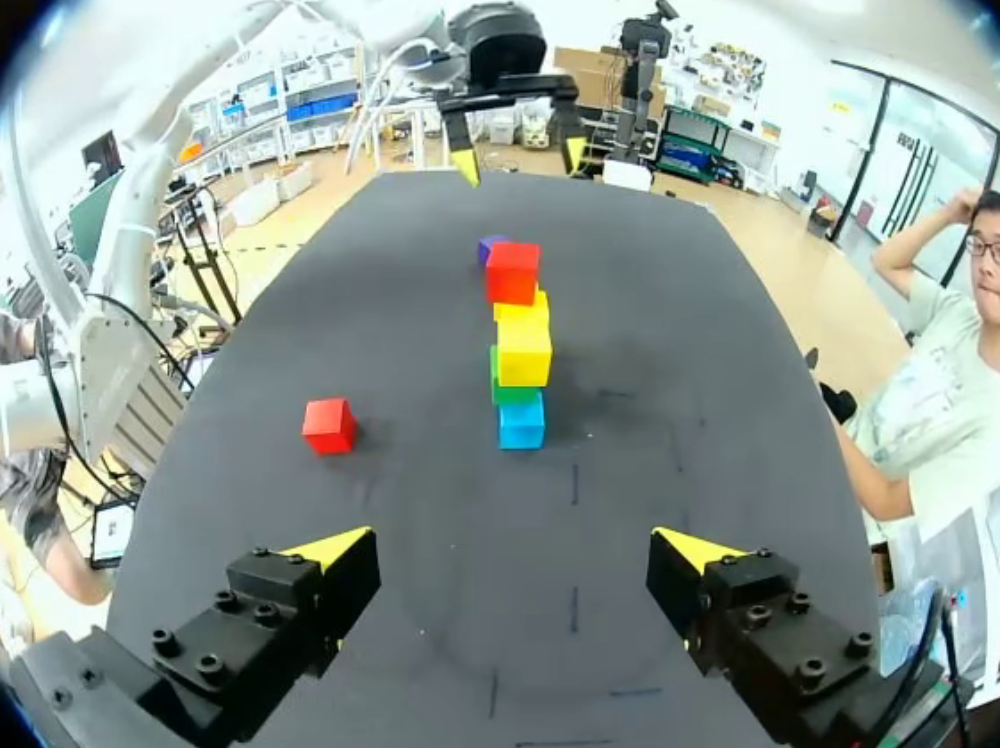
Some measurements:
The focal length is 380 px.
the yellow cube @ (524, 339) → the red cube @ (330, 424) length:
148 millimeters
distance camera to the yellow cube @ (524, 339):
217 millimeters
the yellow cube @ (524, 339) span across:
30 millimeters
